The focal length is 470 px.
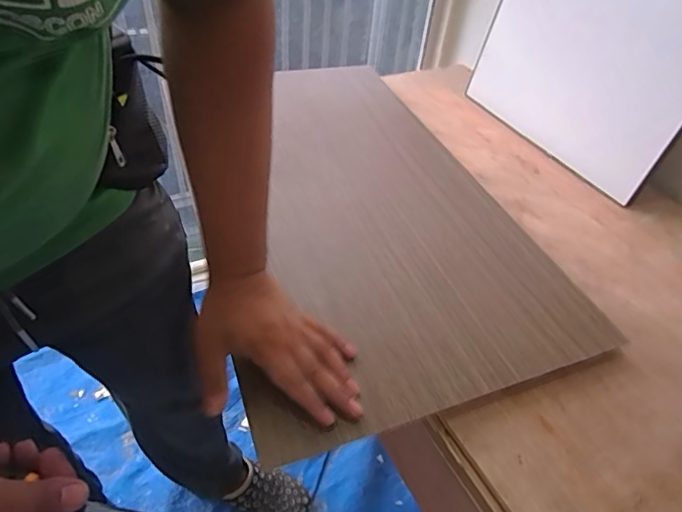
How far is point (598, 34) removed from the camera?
0.834 m

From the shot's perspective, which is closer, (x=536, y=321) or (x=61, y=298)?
(x=61, y=298)

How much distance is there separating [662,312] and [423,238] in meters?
0.303

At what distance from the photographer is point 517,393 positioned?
0.477 m

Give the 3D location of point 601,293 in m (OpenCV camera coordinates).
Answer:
(0.313, 0.045, 0.559)

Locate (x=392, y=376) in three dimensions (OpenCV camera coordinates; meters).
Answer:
(0.050, 0.117, 0.456)

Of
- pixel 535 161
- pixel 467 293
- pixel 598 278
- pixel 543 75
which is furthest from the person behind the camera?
pixel 543 75

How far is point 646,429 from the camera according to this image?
1.485 ft

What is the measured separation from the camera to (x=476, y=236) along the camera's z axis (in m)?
0.617

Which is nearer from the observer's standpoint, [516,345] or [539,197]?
[516,345]

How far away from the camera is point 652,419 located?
460 mm

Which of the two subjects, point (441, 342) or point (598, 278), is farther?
point (598, 278)

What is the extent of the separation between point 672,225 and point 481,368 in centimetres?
47.0

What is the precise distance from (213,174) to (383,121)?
47.6cm

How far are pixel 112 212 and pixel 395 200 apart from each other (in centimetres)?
35.5

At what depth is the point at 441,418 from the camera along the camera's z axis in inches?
17.74

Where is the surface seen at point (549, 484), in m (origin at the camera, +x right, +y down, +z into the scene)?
(0.183, 0.199, 0.408)

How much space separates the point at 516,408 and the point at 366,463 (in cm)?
63.0

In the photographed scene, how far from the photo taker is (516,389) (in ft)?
1.569

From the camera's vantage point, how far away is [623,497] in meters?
0.404

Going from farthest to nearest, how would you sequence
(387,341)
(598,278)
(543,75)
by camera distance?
(543,75) > (598,278) > (387,341)

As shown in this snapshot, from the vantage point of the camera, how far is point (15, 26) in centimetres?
20.8

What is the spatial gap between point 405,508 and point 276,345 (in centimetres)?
71.9
